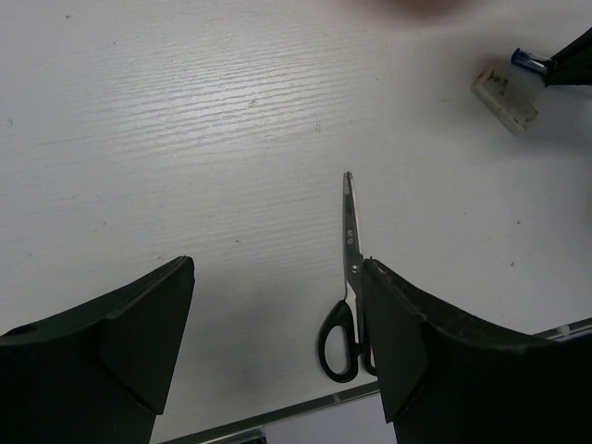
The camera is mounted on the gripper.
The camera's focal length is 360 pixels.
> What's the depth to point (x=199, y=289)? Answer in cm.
Roughly 25.5cm.
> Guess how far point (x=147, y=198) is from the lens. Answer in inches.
Roughly 9.6in.
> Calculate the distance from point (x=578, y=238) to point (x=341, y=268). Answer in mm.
Roughly 216mm.
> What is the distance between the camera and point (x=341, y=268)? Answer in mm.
Roughly 273mm.
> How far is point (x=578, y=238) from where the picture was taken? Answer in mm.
Roughly 312mm.
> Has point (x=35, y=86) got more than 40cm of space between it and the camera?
No.
